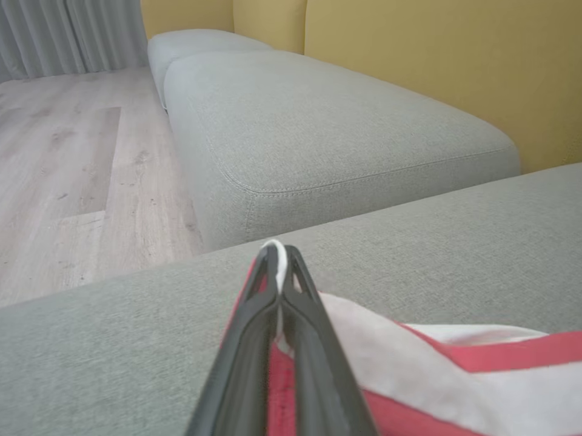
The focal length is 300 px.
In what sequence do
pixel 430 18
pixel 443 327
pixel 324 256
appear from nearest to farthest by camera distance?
pixel 443 327, pixel 324 256, pixel 430 18

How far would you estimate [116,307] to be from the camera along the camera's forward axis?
0.18m

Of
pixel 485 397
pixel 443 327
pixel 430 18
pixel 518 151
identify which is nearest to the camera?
pixel 485 397

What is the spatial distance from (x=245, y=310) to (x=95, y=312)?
0.16 meters

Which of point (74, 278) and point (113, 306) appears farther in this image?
point (74, 278)

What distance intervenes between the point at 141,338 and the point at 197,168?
415mm

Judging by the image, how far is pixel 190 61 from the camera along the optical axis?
39.68 inches

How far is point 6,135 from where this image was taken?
139.1cm

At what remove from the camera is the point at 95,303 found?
186 mm

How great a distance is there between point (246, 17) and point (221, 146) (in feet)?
6.08

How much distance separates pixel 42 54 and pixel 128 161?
231.6 cm

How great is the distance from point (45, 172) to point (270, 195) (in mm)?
1166

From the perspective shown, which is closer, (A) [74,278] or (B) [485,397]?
(B) [485,397]

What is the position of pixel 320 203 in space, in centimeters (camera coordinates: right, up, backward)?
(3.8, 1.9, -39.3)

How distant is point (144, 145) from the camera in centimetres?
130.1

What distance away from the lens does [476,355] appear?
0.13 meters

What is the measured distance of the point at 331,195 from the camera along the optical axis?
0.40 m

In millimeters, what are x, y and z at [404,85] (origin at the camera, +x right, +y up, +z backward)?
(308, 361, -829)

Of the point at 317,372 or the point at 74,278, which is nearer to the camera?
the point at 317,372

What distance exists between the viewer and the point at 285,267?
89 mm

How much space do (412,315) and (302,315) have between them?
0.12m

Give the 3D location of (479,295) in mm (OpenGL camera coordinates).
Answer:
(116, -48, -183)

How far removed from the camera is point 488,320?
16.6 centimetres
